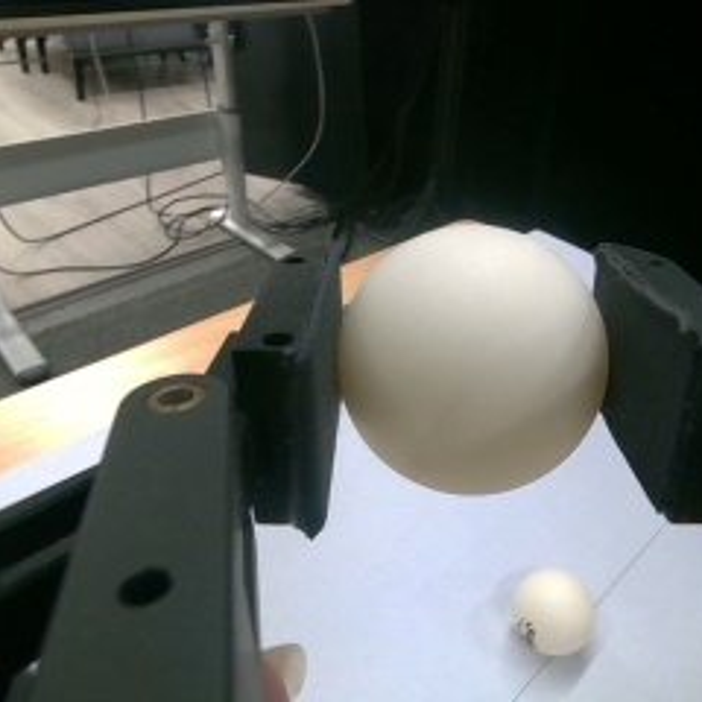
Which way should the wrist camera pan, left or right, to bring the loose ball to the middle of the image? Right.
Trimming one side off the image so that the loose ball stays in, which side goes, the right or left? Left.
